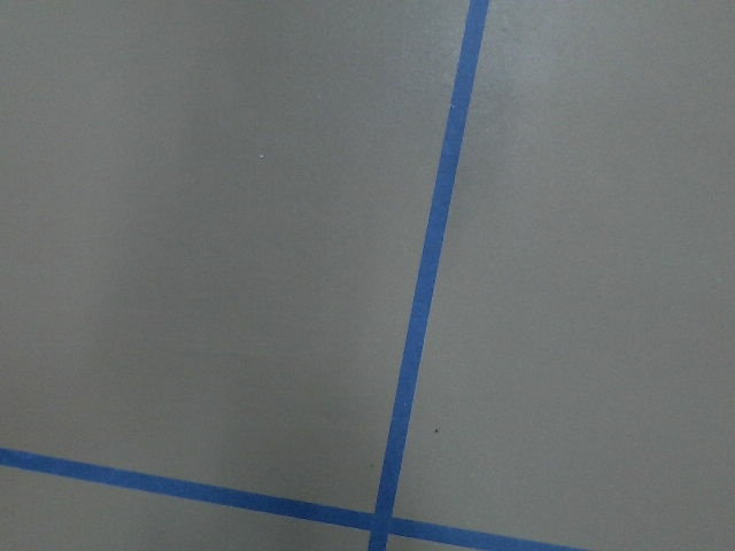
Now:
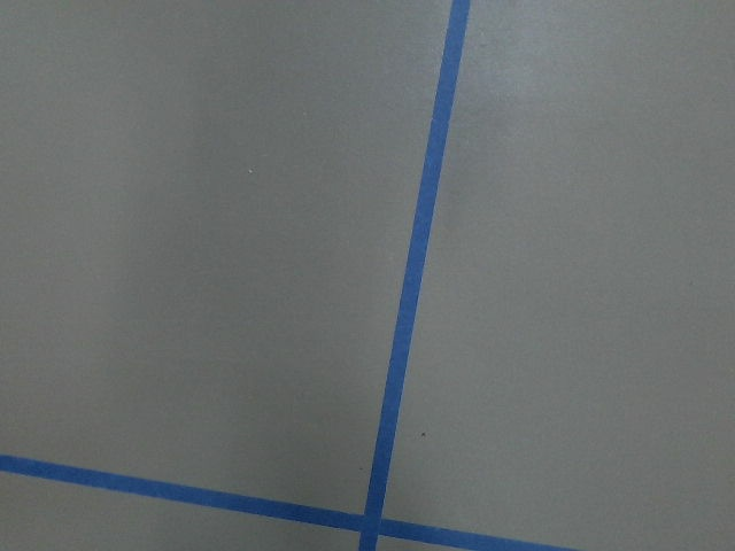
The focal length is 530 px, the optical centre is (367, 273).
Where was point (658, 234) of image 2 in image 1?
[681, 227]
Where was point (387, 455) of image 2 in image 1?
[399, 451]
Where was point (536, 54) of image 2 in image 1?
[559, 39]
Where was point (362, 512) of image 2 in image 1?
[372, 510]
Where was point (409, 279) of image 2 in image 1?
[424, 270]
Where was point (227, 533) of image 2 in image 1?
[232, 531]
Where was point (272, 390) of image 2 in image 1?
[281, 384]
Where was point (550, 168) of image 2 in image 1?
[572, 157]
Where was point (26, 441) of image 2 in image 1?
[23, 433]
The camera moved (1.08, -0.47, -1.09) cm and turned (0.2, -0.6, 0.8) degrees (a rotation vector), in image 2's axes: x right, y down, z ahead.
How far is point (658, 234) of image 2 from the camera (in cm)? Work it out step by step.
Match in image 1: (681, 227)
Lens distortion: small
With the camera's turn undone = (681, 227) rotated by (-0.2, 0.6, -0.8) degrees = (688, 224)
Shift in x = 688 - 658 = 30 px
Pixels from centre = 688 - 367 = 321 px
Depth = (focal length * move right - pixels from centre * move ahead) / shift = (530 * 1.08 - 321 * (-1.09)) / 30 = (572.4 - (-349.89)) / 30 = 922.29 / 30 = 30.7 cm
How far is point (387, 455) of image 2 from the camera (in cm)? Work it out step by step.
Match in image 1: (399, 451)
Lens distortion: small
With the camera's turn undone = (399, 451) rotated by (-0.2, 0.6, -0.8) degrees = (407, 453)
Shift in x = 407 - 387 = 20 px
Pixels from centre = 407 - 367 = 40 px
Depth = (focal length * move right - pixels from centre * move ahead) / shift = (530 * 1.08 - 40 * (-1.09)) / 20 = (572.4 - (-43.6)) / 20 = 616 / 20 = 30.8 cm
